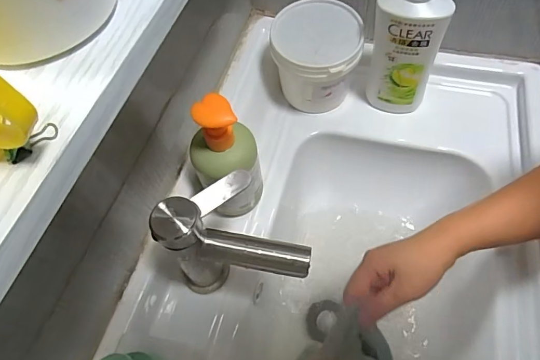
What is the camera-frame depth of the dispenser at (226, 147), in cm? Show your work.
Edges: (213, 92), (234, 217)
Actual span across the line of sight ≈ 13.8 cm
Span in pixels = √((234 − 213)² + (217 − 92)²) = 127 px
Focal length ≈ 390 px
Distance = focal length × actual span / span in pixels = 390 × 13.8 / 127 = 42.4 cm
